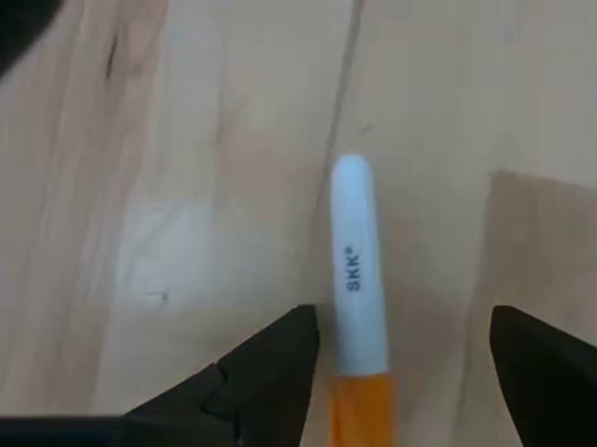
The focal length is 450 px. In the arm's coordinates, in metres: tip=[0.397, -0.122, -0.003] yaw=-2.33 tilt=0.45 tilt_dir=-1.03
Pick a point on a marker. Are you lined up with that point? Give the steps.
Marker: at (361, 405)
Going straight down, the gripper lands at: (403, 328)
Error right in the image ≈ -0.011 m
Error up in the image ≈ -0.017 m
Image right, in the arm's axes = (cos(yaw), sin(yaw)) = (cos(-2.33), sin(-2.33)) = (-0.688, -0.725)
Image up, in the arm's axes = (-sin(yaw), cos(yaw)) = (0.725, -0.688)
Move = error right × image right + error up × image up = -0.011 × (-0.688, -0.725) + (-0.017) × (0.725, -0.688) = (-0.005, 0.020) m
New position = tip + move = (0.397, -0.122) + (-0.005, 0.020) = (0.392, -0.102) m
Length of the move = √((-0.005)² + 0.020²) = 0.021 m
Lined up (within 0.02 m)? 0.021 ≥ 0.02, so no
